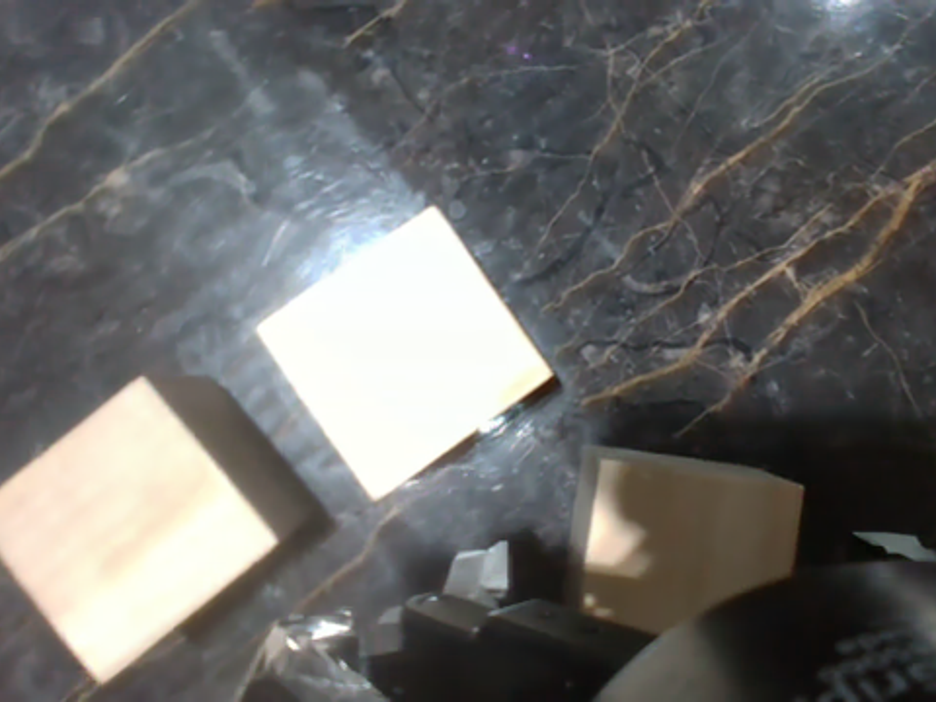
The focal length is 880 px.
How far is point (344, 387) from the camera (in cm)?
20.1
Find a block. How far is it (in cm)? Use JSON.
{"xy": [137, 517], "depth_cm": 19.8}
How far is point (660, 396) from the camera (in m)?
0.25
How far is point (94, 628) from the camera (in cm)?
19.7
